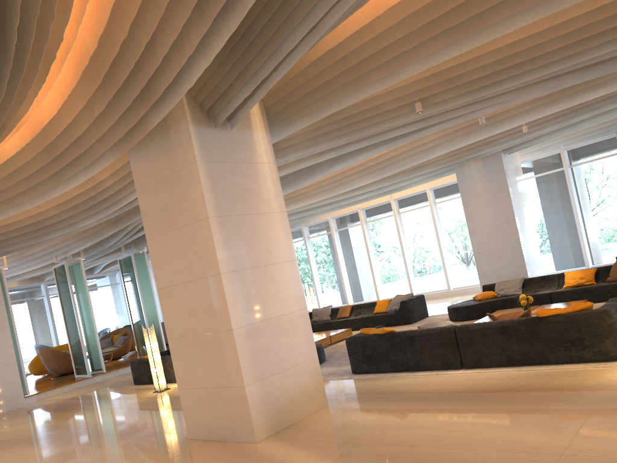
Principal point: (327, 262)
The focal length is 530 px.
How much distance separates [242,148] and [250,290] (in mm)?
1711

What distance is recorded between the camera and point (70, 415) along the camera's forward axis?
10.2 metres

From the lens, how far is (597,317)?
19.3ft

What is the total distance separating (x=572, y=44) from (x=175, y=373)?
246 inches

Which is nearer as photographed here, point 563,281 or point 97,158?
point 97,158

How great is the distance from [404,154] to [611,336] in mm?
6554

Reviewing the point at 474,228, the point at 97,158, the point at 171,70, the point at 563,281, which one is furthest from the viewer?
the point at 474,228

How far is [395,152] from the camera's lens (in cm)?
1136

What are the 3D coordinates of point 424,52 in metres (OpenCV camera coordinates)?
(0.99, -2.12, 5.42)

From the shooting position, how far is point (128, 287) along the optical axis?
1641 centimetres

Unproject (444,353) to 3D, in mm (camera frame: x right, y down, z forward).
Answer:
(1565, 1216, 7127)

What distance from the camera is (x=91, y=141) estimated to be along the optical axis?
6.18 metres

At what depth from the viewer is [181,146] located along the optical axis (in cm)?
594

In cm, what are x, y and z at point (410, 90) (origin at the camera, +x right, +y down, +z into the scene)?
(112, -229, 714)

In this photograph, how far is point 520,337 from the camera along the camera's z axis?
21.2 feet

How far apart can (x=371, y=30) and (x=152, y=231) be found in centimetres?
342

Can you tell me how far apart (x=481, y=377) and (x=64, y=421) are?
296 inches

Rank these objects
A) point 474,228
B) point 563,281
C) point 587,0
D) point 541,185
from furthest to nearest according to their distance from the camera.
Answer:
point 541,185, point 474,228, point 563,281, point 587,0

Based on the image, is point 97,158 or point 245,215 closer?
point 245,215

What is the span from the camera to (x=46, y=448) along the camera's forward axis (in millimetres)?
7779

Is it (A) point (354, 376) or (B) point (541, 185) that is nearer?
(A) point (354, 376)

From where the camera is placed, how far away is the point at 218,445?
6.02 m

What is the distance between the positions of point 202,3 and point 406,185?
40.0ft
